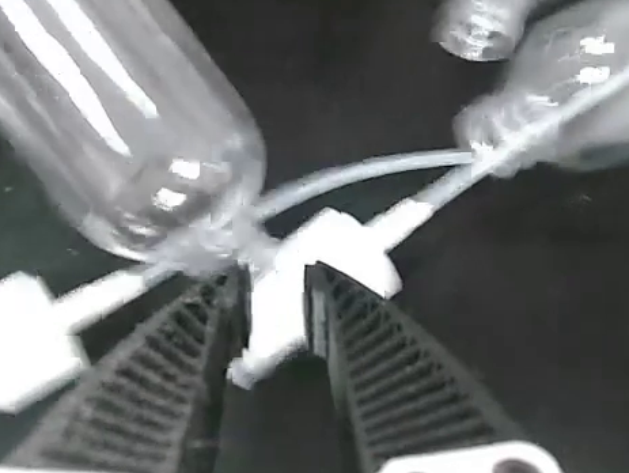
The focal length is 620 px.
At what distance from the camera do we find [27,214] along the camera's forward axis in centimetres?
14.3

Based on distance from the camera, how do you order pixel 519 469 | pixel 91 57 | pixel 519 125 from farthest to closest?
1. pixel 519 125
2. pixel 91 57
3. pixel 519 469

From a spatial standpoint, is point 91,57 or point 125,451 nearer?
point 125,451

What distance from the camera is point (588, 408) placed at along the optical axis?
6.51 inches

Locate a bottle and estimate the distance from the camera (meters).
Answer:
(103,83), 0.126 meters

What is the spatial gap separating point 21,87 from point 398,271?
0.097 meters

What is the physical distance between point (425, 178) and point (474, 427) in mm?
86

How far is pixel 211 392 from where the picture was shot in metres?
0.104

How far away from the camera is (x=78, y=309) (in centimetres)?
13.3

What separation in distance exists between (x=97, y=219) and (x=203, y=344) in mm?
39

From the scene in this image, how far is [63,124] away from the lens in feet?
0.416

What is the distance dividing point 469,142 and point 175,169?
0.251 ft

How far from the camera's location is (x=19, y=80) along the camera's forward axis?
0.127 m

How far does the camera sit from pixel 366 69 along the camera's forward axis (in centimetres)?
16.5

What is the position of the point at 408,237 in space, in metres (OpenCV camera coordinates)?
(0.024, 0.000, 0.161)

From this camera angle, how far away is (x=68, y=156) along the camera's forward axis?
0.419ft

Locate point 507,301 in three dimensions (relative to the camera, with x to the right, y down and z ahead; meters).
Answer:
(0.051, 0.017, 0.164)

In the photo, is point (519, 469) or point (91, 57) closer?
point (519, 469)
